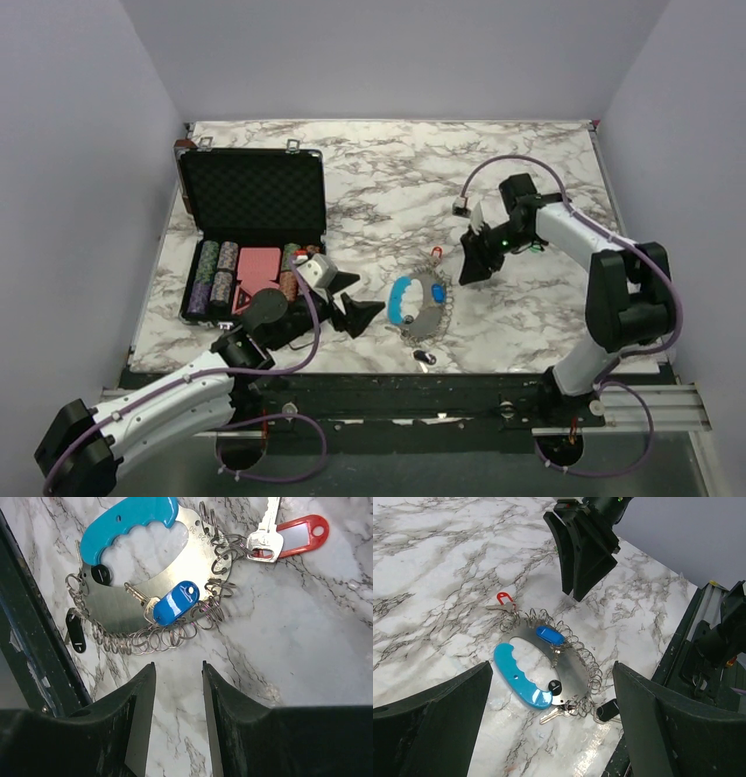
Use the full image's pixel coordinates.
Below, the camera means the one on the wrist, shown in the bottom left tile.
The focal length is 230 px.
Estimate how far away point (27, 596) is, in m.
0.313
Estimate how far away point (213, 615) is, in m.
0.192
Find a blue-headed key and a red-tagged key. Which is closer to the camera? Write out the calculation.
Blue-headed key: at (176, 602), depth ≈ 19.7 cm
Red-tagged key: at (291, 536), depth ≈ 15.5 cm
Depths: 15.5 < 19.7
Closer: red-tagged key
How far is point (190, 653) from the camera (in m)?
0.210
